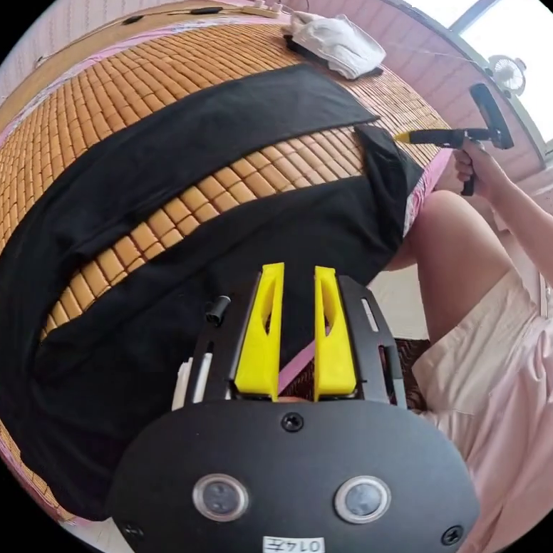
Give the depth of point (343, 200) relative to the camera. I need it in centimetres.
26.6
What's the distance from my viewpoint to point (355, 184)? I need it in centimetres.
27.5
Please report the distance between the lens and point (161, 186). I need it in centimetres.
21.6
